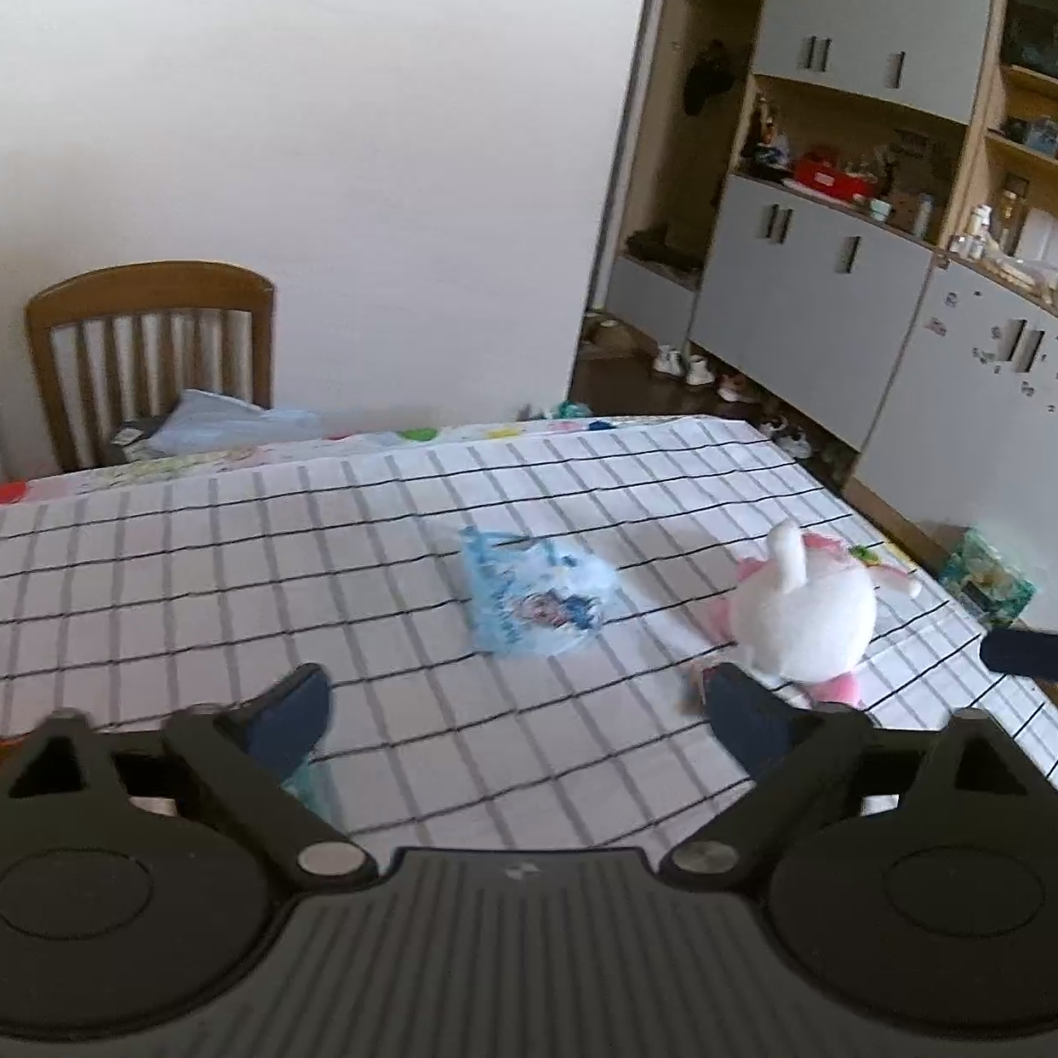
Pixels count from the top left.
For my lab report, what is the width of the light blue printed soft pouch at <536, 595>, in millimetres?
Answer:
~101 millimetres
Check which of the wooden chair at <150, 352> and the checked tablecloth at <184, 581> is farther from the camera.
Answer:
The wooden chair
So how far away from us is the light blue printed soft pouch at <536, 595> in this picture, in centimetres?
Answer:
~42 centimetres
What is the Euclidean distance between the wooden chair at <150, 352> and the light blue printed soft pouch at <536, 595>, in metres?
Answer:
~0.90 metres
